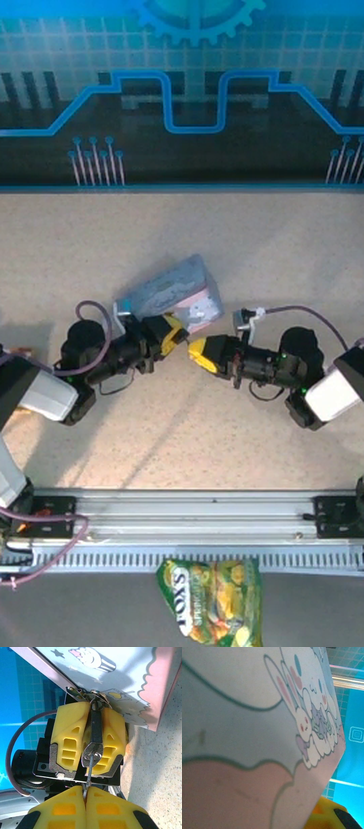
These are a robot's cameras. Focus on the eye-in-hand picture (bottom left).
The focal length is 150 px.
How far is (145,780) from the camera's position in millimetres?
309

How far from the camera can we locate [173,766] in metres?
0.214

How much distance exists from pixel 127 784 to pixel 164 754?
22.2 cm

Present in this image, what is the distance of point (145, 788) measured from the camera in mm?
308

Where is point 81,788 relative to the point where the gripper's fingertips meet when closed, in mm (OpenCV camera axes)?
(-3, -6, -7)

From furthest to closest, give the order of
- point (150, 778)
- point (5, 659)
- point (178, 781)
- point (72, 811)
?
point (5, 659), point (150, 778), point (178, 781), point (72, 811)

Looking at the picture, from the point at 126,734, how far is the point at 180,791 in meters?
0.225

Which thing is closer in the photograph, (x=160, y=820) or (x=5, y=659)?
(x=160, y=820)

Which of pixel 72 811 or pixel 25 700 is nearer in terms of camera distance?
pixel 72 811

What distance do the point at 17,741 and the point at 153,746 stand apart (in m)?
0.619

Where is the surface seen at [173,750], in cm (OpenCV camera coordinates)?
(11.6, 1.8, 21.3)

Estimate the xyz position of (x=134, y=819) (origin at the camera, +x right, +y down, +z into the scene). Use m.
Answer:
(0.017, 0.031, 0.057)

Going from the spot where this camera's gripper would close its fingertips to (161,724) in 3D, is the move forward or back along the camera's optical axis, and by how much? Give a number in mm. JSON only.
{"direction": "forward", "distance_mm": 150}

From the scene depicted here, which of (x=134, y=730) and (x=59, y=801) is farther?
(x=134, y=730)

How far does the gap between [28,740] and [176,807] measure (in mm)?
642

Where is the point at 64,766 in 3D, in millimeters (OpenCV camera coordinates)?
(-24, 27, 138)

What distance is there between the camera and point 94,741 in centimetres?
9.5

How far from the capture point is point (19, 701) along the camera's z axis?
658mm

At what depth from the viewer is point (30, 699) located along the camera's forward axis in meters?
0.660

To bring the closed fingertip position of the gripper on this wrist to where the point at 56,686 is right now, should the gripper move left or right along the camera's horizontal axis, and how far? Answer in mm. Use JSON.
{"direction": "left", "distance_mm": 151}

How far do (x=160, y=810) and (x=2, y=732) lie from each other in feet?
2.276

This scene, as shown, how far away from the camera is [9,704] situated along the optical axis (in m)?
0.656

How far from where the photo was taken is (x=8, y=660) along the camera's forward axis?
0.629 meters

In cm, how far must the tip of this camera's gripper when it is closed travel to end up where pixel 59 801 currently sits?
2.5

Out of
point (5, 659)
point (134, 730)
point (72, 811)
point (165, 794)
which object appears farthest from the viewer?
point (5, 659)

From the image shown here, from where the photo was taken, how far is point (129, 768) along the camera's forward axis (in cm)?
40.7

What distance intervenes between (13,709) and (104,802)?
70.9 cm
